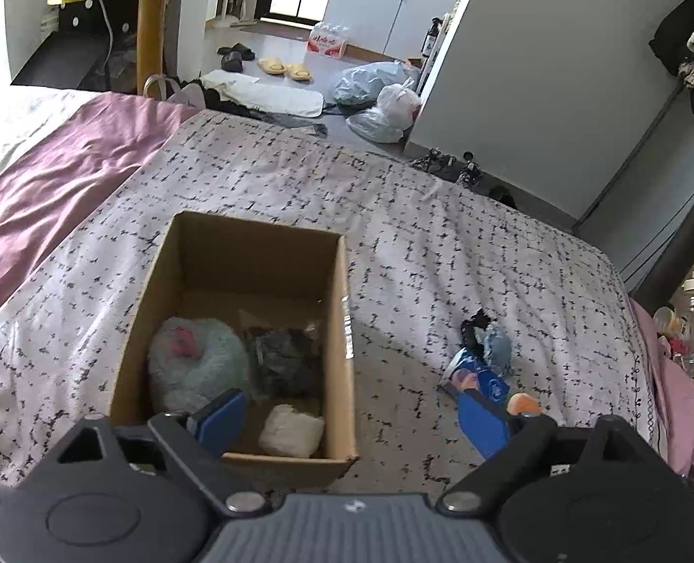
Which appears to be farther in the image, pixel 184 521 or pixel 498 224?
pixel 498 224

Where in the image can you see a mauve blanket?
[45, 182]

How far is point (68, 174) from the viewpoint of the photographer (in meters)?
0.432

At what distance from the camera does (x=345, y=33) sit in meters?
2.083

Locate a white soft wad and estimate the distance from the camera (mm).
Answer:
(292, 431), 258 mm

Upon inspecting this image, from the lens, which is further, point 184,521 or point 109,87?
point 109,87

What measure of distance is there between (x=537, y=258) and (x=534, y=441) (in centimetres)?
52.6

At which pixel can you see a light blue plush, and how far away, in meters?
[196,360], 0.244 meters

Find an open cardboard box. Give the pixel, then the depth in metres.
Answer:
[341, 330], 0.264 metres

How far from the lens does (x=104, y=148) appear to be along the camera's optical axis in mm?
486

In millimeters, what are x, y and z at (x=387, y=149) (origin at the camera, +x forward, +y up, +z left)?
(1498, 562, -167)

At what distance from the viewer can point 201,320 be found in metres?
0.276

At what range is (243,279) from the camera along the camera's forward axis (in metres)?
0.350

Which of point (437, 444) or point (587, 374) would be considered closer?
point (437, 444)

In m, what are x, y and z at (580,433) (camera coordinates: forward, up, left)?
(0.079, -0.040, -0.063)

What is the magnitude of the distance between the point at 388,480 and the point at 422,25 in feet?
8.550

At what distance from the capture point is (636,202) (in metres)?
1.139

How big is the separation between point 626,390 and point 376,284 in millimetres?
400

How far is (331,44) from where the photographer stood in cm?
211.2

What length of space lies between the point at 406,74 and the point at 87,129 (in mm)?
1361

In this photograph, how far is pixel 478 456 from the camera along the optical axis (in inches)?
12.10
